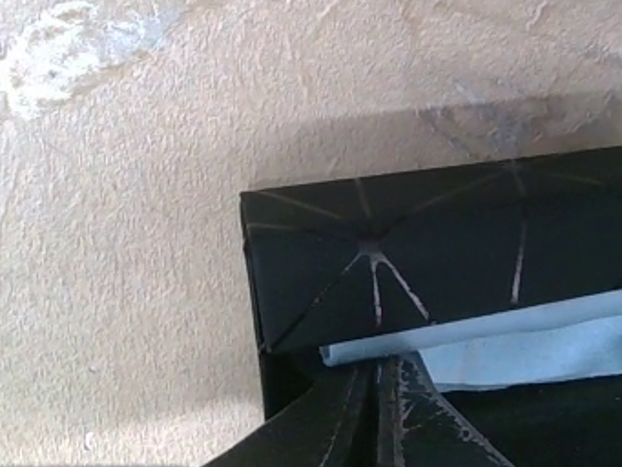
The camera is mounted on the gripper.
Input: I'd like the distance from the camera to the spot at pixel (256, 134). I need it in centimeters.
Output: Approximately 14cm.
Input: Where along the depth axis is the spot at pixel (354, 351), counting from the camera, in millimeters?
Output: Its depth is about 123mm.
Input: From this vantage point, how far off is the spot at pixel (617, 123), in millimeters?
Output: About 146mm from the camera.
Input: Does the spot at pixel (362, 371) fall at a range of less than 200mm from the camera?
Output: Yes.
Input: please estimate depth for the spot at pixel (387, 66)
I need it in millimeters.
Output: Around 136mm.
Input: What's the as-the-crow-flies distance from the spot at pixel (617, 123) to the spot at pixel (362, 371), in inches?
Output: Straight line: 3in.
